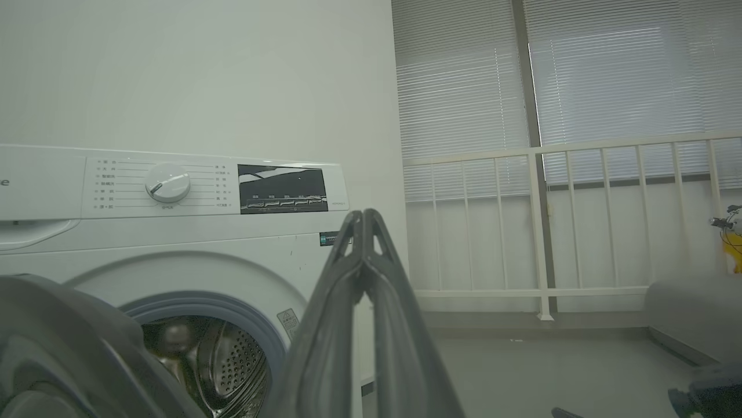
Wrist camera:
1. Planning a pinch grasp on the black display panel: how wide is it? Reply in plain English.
Probably around 8.2 cm.
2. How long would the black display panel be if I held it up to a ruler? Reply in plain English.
Probably 14.5 cm.
